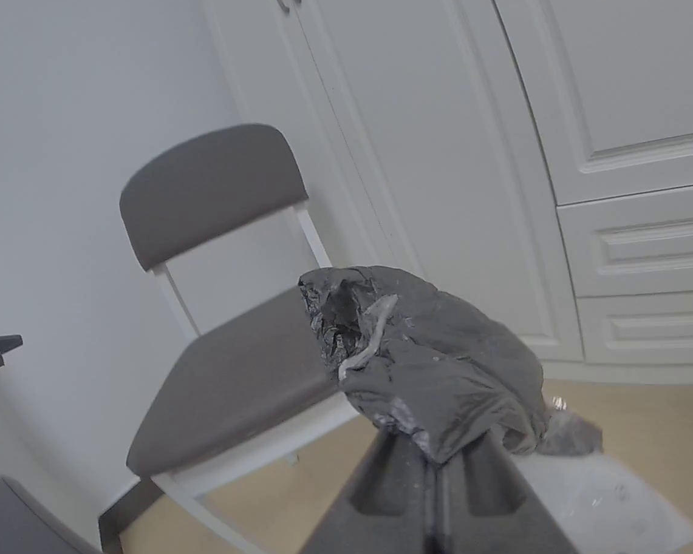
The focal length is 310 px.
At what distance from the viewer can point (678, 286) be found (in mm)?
326

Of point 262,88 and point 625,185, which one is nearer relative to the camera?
point 625,185

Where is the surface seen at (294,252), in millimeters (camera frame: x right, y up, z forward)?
(-203, 92, 1256)

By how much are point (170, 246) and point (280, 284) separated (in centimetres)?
60.8

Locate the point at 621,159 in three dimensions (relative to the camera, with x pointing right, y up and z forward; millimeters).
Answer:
(381, 160, 313)

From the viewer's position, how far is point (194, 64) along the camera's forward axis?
986mm

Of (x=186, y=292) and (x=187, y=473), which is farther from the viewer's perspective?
(x=186, y=292)

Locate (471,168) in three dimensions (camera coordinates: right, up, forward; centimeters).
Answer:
(21.2, 18.7, 49.5)

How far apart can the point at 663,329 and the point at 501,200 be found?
0.390m

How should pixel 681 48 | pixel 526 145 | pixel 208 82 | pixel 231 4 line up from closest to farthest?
1. pixel 681 48
2. pixel 526 145
3. pixel 231 4
4. pixel 208 82

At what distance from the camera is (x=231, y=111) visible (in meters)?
1.084

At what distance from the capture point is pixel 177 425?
1.244ft

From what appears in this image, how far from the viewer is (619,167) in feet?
1.043

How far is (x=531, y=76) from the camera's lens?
340mm

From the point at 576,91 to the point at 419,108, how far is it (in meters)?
0.271

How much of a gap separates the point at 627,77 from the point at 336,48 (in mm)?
530

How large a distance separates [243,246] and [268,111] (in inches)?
19.89

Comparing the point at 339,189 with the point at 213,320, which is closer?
the point at 339,189

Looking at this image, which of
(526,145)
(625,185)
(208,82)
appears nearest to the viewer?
(625,185)

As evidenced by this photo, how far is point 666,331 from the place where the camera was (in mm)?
377

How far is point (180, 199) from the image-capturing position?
61.9 cm

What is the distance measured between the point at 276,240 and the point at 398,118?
0.782m

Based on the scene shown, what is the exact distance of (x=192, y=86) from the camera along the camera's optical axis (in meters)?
0.994
